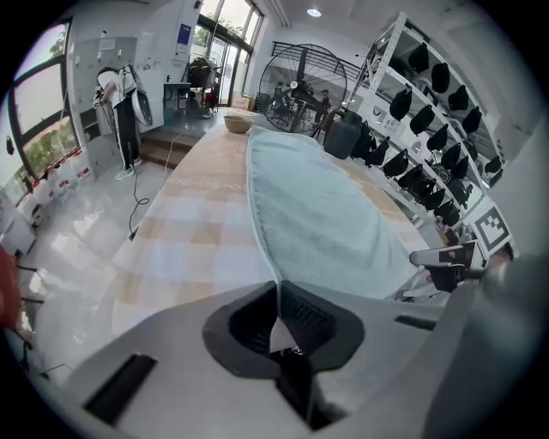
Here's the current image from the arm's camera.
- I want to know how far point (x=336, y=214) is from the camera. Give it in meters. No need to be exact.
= 0.22
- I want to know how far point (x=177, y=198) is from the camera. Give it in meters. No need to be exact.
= 0.16
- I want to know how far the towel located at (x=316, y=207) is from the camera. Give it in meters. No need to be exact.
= 0.22
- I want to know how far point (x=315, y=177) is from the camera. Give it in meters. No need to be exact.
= 0.30
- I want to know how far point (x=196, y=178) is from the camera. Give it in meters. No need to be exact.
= 0.20
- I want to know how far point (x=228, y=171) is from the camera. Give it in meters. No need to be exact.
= 0.24
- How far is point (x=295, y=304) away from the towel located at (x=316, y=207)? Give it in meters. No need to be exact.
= 0.17
